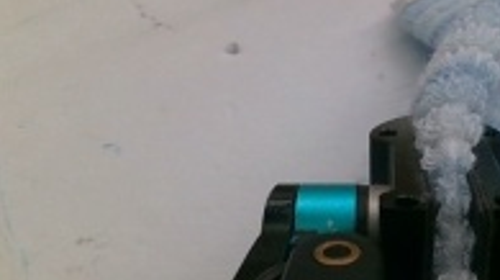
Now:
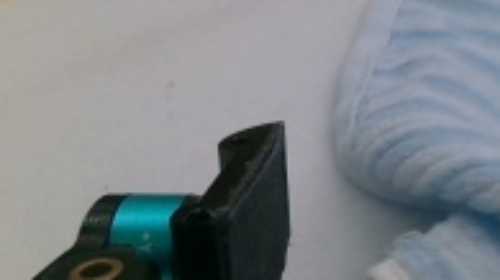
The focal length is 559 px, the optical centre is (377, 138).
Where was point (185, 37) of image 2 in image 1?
out of view
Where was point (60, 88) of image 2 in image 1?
out of view
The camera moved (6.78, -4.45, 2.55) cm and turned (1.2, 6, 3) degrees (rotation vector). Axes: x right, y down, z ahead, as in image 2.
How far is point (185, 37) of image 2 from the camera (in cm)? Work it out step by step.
Match in image 1: out of view, so can't triangulate
Depth by eye ≈ 24.5 cm
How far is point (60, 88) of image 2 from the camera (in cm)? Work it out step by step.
Match in image 1: out of view, so can't triangulate
Depth by eye ≈ 22.0 cm
